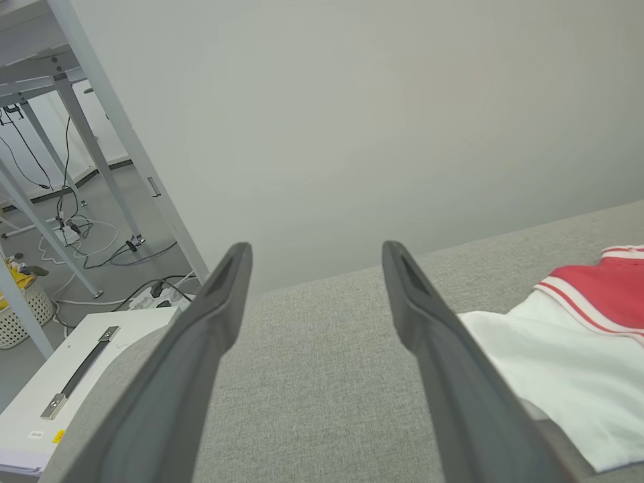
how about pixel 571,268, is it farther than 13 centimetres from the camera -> Yes.
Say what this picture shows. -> A gripper's view of a grey fabric-like surface with a red and white cloth on it, beside a floor with loose cables.
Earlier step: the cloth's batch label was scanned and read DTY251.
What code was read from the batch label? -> DTY251
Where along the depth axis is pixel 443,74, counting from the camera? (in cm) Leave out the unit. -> 44.0
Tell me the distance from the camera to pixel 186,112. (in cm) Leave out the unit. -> 44.6
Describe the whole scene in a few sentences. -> Two dark gripper fingers reach over a grey fabric-like surface with a pale panel behind it, and a red and white cloth lies on the right. On the left, cables run across a grey floor near light-coloured metal legs. A white flat-topped object with a dark strip on it and a pale basket holding something yellow are also on that side.
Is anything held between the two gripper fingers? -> No, nothing is held.
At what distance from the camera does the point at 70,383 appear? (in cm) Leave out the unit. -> 56.6
